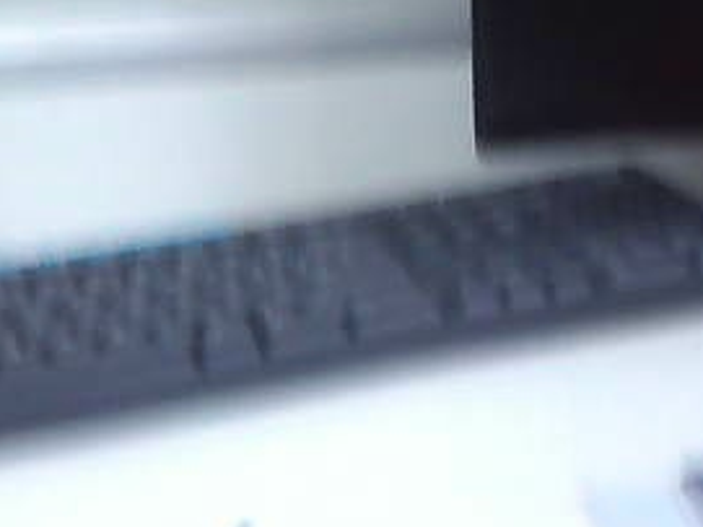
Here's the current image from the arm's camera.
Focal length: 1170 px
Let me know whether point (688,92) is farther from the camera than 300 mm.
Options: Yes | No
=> Yes
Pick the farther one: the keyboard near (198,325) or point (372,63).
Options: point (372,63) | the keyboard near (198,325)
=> point (372,63)
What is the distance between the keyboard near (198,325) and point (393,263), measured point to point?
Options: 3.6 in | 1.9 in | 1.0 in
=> 3.6 in
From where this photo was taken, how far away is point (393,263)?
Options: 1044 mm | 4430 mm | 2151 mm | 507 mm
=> 507 mm
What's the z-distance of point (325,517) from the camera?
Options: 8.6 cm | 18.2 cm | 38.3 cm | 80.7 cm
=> 38.3 cm
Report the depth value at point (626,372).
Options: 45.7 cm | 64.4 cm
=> 45.7 cm
